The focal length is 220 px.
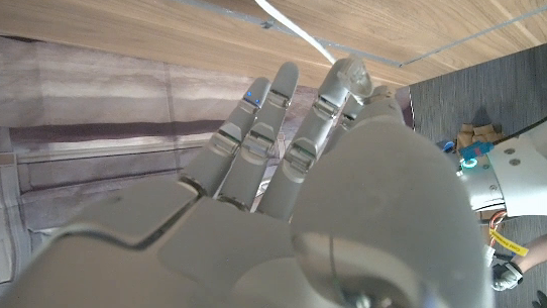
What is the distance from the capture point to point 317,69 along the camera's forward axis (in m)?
0.67

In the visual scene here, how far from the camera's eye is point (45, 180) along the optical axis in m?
0.48

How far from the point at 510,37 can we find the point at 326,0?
50.0cm

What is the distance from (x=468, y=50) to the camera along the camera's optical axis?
1.933 ft

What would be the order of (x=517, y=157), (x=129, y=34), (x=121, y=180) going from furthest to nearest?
(x=121, y=180) → (x=129, y=34) → (x=517, y=157)

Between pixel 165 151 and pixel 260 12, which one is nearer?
pixel 260 12

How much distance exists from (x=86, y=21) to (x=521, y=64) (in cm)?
215.1

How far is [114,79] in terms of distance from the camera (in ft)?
1.80

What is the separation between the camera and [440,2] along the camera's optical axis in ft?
1.32

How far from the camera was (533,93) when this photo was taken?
1.33m

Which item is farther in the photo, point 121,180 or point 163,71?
point 163,71

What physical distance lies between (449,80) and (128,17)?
2.08 meters

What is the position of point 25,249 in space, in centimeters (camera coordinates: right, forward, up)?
(-49.3, 46.1, -17.8)

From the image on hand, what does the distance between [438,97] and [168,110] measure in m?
2.00

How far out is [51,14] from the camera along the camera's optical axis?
1.347 ft

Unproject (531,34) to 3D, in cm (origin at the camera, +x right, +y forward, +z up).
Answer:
(61.2, 51.9, 26.0)

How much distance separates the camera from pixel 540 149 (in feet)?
0.68
